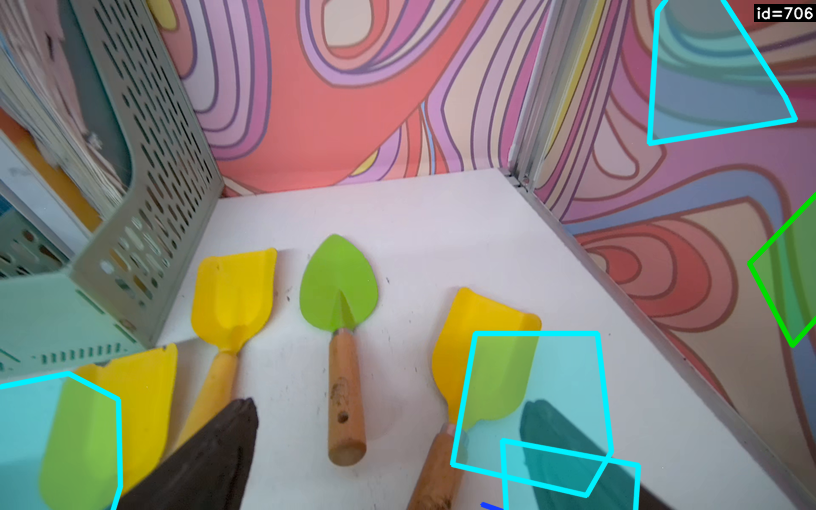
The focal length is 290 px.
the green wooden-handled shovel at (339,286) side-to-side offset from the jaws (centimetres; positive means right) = -5.6
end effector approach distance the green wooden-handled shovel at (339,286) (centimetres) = 17.3
